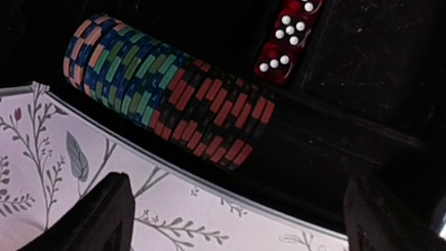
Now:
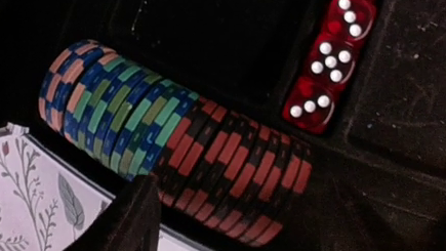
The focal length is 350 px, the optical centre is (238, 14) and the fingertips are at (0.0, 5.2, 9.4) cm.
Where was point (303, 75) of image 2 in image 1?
[270, 40]
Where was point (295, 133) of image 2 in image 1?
[263, 84]
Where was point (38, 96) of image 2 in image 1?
[63, 56]
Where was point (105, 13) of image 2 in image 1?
out of view
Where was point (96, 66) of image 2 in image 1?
[112, 31]
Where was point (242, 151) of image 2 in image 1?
[223, 91]
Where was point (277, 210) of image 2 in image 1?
[248, 135]
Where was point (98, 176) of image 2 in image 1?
[108, 122]
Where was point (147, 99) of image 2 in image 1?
[152, 55]
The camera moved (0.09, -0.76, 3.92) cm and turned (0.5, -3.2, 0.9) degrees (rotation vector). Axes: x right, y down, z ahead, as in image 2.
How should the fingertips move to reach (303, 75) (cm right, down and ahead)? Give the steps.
In image 1: (270, 40)
Lens distortion: small
Without the rotation = (270, 40) rotated by (-0.5, 3.2, -0.9) degrees = (290, 43)
Disparity in y = 43 − 75 = -32 px
Pixels from centre = 43 − 14 = 29 px
Depth = (focal length × move down − pixels from centre × move ahead) / disparity = (350 × (-0.76) − 29 × 3.92) / (-32) = (-266 − 113.68) / (-32) = -379.68 / (-32) = 11.9 cm
Right of the camera = (x − centre x) × depth / focal length = (303 − 238) × 11.9 / 350 = 2.2 cm
Down from the camera = (y − centre y) × depth / focal length = (75 − 14) × 11.9 / 350 = 2.1 cm
Offset = (right, down, depth) − fingertips = (2.2, 2.1, 11.9) − (0.0, 5.2, 9.4) = (2.2, -3.1, 2.5) cm
Between the fingers? no
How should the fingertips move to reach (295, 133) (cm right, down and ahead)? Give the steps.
In image 1: (263, 84)
Lens distortion: too large to triangulate
Estimated depth ≈ 11.2 cm
Right of the camera ≈ 1.9 cm
Down from the camera ≈ 4.0 cm
Offset = (right, down, depth) − fingertips = (1.9, 4.0, 11.2) − (0.0, 5.2, 9.4) = (1.9, -1.2, 1.8) cm
Between the fingers? no
